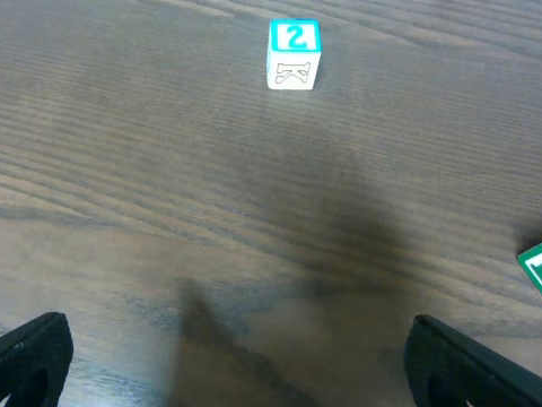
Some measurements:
Prompt: Distance from the jaw tips to the pale cube at x=294, y=35 along the approach axis? A rough figure will do. Answer in a sentence.
Response: Only counting the approach direction, the pale cube at x=294, y=35 is forward of the fingertip plane by 17 cm.

Prompt: The pale cube at x=294, y=35: how far above or below the gripper axis, as the wrist camera sees it? A rough figure will do. Answer in a sentence.
Response: The up/down offset of the pale cube at x=294, y=35 from the tool axis, in the tool frame, is 7 cm up.

Prompt: Is the tool tip left of the pale cube at x=294, y=35?
Response: Yes

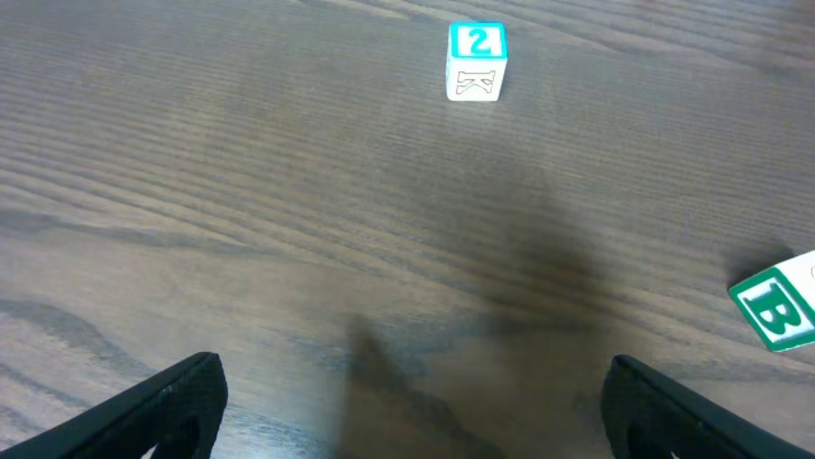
Prompt: Distance from the jaw tips to the pale cube at x=476, y=38 along the approach axis? A rough figure will do. Answer in a sentence.
Response: Only counting the approach direction, the pale cube at x=476, y=38 is forward of the fingertip plane by 17 cm.

Prompt: The pale cube at x=476, y=38: how far above or below the gripper axis, as the wrist camera sees it? A rough figure will do. Answer in a sentence.
Response: The up/down offset of the pale cube at x=476, y=38 from the tool axis, in the tool frame, is 7 cm up.

Prompt: Is the tool tip left of the pale cube at x=476, y=38?
Response: Yes

